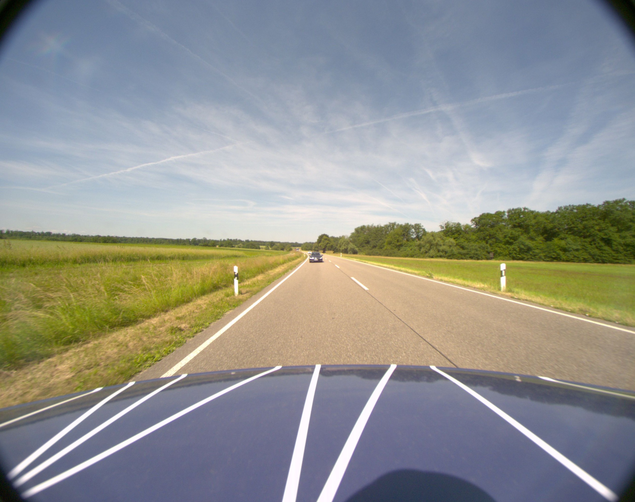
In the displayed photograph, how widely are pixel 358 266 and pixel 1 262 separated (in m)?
22.2

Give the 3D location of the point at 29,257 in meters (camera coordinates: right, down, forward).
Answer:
(-14.22, 0.18, 10.95)

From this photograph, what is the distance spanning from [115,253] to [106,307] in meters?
13.2

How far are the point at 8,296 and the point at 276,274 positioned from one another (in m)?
12.1

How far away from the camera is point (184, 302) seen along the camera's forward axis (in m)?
7.15

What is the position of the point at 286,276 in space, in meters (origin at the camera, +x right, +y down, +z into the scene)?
(-2.18, 1.57, 15.28)

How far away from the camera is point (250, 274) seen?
14.3 metres

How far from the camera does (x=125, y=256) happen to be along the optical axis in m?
15.6

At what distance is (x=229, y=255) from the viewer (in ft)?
111

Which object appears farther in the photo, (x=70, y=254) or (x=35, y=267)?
(x=70, y=254)

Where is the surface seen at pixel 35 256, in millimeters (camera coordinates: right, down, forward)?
(-14034, 124, 11063)

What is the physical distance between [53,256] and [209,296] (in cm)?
1031

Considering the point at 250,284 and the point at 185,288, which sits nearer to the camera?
the point at 185,288

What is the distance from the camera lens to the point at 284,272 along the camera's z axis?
17.5 meters

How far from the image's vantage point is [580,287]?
17.4m

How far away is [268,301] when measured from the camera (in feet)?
24.9

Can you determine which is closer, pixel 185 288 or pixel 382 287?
pixel 185 288

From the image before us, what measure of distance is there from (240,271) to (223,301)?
7.28 m

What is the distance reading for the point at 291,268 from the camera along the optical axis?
848 inches

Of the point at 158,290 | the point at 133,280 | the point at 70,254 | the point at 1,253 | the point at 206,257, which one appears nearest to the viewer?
the point at 158,290

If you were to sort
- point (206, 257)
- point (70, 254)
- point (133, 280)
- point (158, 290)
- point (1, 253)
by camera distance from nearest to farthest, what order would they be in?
point (158, 290) < point (133, 280) < point (1, 253) < point (70, 254) < point (206, 257)

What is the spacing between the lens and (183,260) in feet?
74.0

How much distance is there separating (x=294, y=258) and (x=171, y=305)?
34.1 meters
